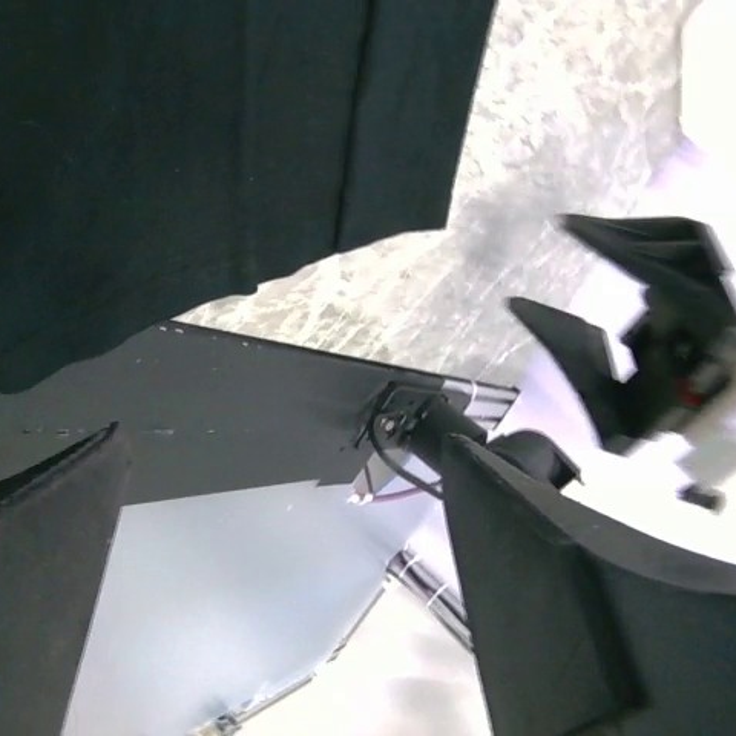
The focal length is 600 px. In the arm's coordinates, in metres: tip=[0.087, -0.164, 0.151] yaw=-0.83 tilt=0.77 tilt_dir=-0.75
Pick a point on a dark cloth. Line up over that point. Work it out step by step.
Dark cloth: pixel (140, 160)
Spot straight below the gripper: (30, 217)
Error right in the image ≈ 0.049 m
Error up in the image ≈ 0.004 m
Image right, in the arm's axes = (cos(yaw), sin(yaw)) = (cos(-0.83), sin(-0.83)) = (0.675, -0.738)
Image up, in the arm's axes = (-sin(yaw), cos(yaw)) = (0.738, 0.675)
Move = error right × image right + error up × image up = 0.049 × (0.675, -0.738) + 0.004 × (0.738, 0.675) = (0.036, -0.033) m
Target = tip + move = (0.087, -0.164) + (0.036, -0.033) = (0.123, -0.197) m
Distance to move = √(0.036² + (-0.033)²) = 0.049 m
Lined up already (within 0.02 m)? 0.049 ≥ 0.02, so no
